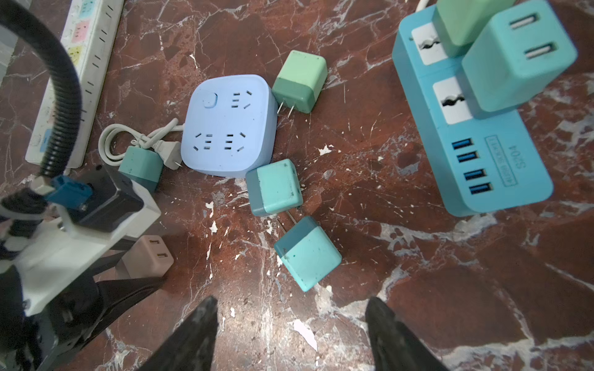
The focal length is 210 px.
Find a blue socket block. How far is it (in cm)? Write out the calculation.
Pixel: (273, 181)
Edge pixels: (249, 196), (298, 180)
Span in the image = √((298 - 249)² + (196 - 180)²) = 52 px
Actual span ≈ 4.8 cm
Depth = focal length · actual span / span in the image = 210 · 4.8 / 52 = 19.4 cm
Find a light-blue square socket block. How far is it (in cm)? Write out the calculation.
Pixel: (308, 253)
Edge pixels: (286, 268), (328, 237)
Span in the image = √((328 - 286)² + (268 - 237)²) = 52 px
Actual span ≈ 4.2 cm
Depth = focal length · actual span / span in the image = 210 · 4.2 / 52 = 17.0 cm
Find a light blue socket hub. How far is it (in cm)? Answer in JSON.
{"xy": [508, 71], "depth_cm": 11.2}
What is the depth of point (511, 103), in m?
0.128
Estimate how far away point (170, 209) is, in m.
0.254
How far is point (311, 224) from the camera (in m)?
0.174
